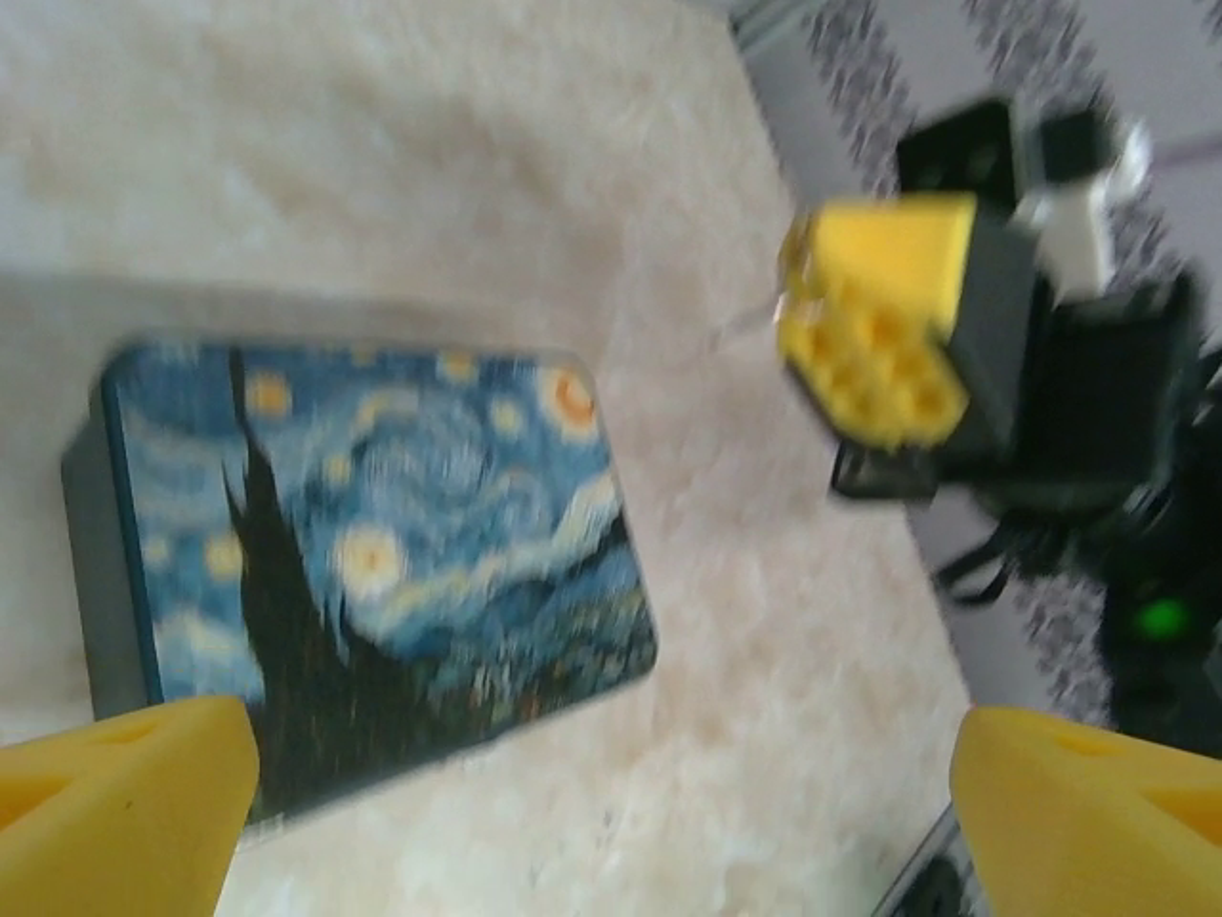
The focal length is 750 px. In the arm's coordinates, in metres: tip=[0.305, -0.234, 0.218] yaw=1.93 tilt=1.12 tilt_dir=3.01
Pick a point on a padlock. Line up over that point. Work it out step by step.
Padlock: at (883, 325)
Going straight down, the gripper lands at: (135, 790)
Gap right in the picture ≈ 0.082 m
Gap up in the picture ≈ 0.099 m
Picture right, in the arm's axes = (cos(yaw), sin(yaw)) = (cos(1.93), sin(1.93)) = (-0.352, 0.936)
Picture up, in the arm's axes = (-sin(yaw), cos(yaw)) = (-0.936, -0.352)
Move = gap right · picture right + gap up · picture up = 0.082 · (-0.352, 0.936) + 0.099 · (-0.936, -0.352) = (-0.122, 0.042) m
Target = tip + move = (0.305, -0.234) + (-0.122, 0.042) = (0.183, -0.192) m
Distance to move = √((-0.122)² + 0.042²) = 0.129 m
Lined up before the move (within 0.02 m)? 0.129 ≥ 0.02, so no
